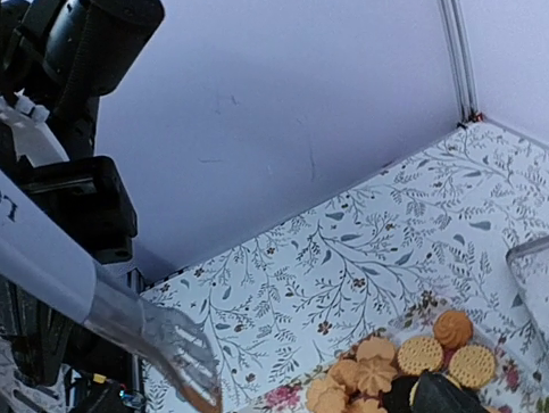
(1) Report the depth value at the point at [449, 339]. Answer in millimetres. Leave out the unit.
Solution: 346
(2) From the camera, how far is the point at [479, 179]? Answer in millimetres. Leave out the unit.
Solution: 539
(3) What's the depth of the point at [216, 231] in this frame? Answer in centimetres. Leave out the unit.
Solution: 69.3
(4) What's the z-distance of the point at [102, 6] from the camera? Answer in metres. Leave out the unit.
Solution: 0.162
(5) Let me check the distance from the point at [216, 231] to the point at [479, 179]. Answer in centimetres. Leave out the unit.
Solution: 45.4
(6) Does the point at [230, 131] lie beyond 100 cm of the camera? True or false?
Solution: False
